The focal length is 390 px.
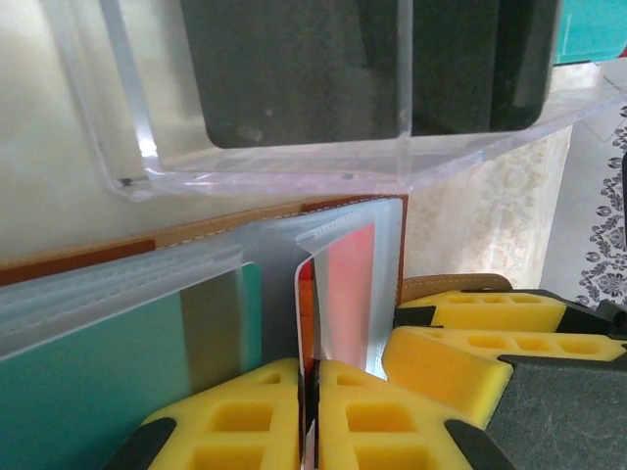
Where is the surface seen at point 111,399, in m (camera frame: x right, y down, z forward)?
(-0.030, 0.025, 0.059)

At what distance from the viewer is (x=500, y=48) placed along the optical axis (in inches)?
2.11

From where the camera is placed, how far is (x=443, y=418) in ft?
0.21

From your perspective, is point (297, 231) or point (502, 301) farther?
point (502, 301)

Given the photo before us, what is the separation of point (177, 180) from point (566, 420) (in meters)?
0.11

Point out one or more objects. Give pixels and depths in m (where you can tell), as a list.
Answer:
- teal card [594,29]: 0.071 m
- clear plastic tray [295,166]
- red credit card [307,304]: 0.091 m
- card holder [353,206]: 0.117 m
- dark grey card [295,69]

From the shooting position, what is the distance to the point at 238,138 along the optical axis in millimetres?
68

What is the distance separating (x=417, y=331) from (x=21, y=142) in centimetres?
11.0

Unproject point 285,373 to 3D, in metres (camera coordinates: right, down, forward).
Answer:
(-0.005, 0.028, 0.081)

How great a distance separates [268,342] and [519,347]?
7.2cm

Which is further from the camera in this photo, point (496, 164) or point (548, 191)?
point (548, 191)

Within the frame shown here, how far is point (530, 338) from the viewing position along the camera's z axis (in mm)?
112

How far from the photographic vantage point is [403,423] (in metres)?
0.07

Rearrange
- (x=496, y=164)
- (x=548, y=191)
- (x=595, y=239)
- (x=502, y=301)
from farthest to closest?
(x=595, y=239) > (x=548, y=191) > (x=496, y=164) > (x=502, y=301)

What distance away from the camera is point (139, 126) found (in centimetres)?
6.7

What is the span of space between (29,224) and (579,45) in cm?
10.1

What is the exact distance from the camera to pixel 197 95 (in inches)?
2.93

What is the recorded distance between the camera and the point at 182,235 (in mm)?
77
